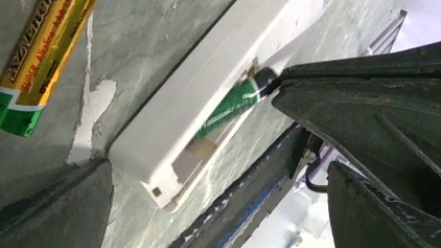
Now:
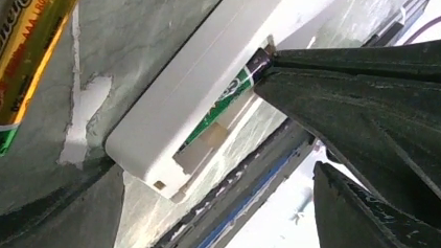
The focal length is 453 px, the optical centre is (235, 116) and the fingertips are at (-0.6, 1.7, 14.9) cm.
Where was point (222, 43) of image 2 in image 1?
[217, 60]
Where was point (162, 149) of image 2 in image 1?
[162, 150]
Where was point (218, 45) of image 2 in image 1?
[215, 62]
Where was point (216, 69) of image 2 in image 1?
[214, 83]
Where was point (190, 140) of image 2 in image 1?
[184, 150]
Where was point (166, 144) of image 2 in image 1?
[166, 146]
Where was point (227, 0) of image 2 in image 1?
[222, 21]
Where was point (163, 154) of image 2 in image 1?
[166, 157]
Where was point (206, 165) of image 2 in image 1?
[196, 177]
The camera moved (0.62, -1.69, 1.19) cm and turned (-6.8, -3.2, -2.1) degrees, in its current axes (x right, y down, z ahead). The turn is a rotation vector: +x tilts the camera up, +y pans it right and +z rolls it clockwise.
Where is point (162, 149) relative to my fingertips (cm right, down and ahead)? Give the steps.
Same point in image 1: (162, 150)
Lens distortion: small
With the camera's turn undone = (162, 150) rotated by (6.8, 3.2, 2.1) degrees = (188, 94)
Shift in y = 94 − 149 = -55 px
Pixels from centre = 94 − 116 = -22 px
Depth = (focal length × move down − pixels from centre × move ahead) / shift = (453 × (-1.69) − (-22) × 1.19) / (-55) = (-765.57 − (-26.18)) / (-55) = -739.39 / (-55) = 13.4 cm
Right of the camera = (x − centre x) × depth / focal length = (162 − 235) × 13.4 / 453 = -2.2 cm
Down from the camera = (y − centre y) × depth / focal length = (149 − 116) × 13.4 / 453 = 1.0 cm
From the fingertips = (right, down, depth) − fingertips = (-2.2, 1.0, 13.4) − (-0.6, 1.7, 14.9) = (-1.6, -0.7, -1.5) cm
Between the fingers? maybe
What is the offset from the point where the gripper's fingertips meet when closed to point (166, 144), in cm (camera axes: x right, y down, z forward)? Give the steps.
Same point in image 1: (166, 146)
Lens distortion: small
With the camera's turn undone = (166, 146) rotated by (6.8, 3.2, 2.1) degrees = (192, 90)
Shift in y = 90 − 144 = -54 px
Pixels from centre = 90 − 116 = -26 px
Depth = (focal length × move down − pixels from centre × move ahead) / shift = (453 × (-1.69) − (-26) × 1.19) / (-54) = (-765.57 − (-30.94)) / (-54) = -734.63 / (-54) = 13.6 cm
Right of the camera = (x − centre x) × depth / focal length = (166 − 235) × 13.6 / 453 = -2.1 cm
Down from the camera = (y − centre y) × depth / focal length = (144 − 116) × 13.6 / 453 = 0.8 cm
From the fingertips = (right, down, depth) − fingertips = (-2.1, 0.8, 13.6) − (-0.6, 1.7, 14.9) = (-1.5, -0.9, -1.3) cm
Between the fingers? maybe
